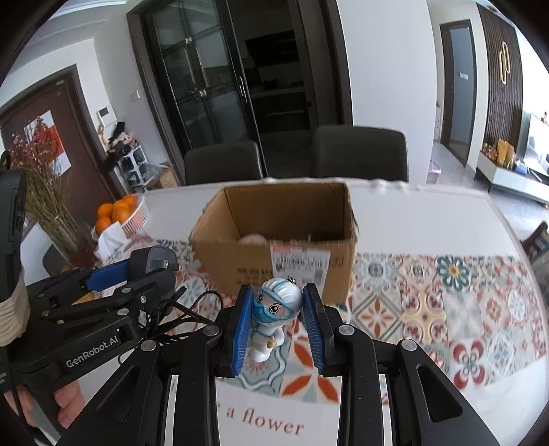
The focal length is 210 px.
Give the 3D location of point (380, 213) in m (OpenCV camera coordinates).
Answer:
(0.258, -0.057, 0.484)

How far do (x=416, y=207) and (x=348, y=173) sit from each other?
33.5 cm

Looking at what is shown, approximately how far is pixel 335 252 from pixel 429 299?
234 mm

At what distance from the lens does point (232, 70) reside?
3.789ft

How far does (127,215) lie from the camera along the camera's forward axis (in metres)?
0.559

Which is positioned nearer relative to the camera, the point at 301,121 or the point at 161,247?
the point at 161,247

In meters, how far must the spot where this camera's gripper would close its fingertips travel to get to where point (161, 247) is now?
0.097

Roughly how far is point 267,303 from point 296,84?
11.415 feet

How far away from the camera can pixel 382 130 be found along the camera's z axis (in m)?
0.648

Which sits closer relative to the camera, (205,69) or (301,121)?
(205,69)

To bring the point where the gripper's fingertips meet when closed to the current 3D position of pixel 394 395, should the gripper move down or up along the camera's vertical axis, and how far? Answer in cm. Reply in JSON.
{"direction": "down", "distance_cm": 1.8}

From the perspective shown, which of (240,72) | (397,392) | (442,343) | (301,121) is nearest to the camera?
(397,392)

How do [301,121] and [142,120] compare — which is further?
[301,121]

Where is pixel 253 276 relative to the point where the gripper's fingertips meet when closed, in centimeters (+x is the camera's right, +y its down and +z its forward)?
(-3.7, 2.5, 18.9)

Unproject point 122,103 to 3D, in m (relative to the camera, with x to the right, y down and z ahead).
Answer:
(-1.482, -1.270, 1.302)

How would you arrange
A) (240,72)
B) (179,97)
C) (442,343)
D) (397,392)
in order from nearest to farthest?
(397,392) → (442,343) → (240,72) → (179,97)

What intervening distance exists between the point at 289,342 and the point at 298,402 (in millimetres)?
103

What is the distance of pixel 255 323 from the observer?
0.111m

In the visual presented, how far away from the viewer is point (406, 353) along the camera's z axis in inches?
2.20

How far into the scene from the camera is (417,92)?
880 mm

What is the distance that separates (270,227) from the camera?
1.428 ft

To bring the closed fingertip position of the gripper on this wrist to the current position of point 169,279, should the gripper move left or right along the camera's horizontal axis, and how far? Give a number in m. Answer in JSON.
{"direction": "left", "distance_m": 0.084}

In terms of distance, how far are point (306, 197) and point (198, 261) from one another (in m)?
0.291

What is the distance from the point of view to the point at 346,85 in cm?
100.5

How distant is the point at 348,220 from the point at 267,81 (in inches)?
136.00

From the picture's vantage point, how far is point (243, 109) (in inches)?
53.74

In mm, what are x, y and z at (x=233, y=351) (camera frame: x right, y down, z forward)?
(-16, 41, 67)
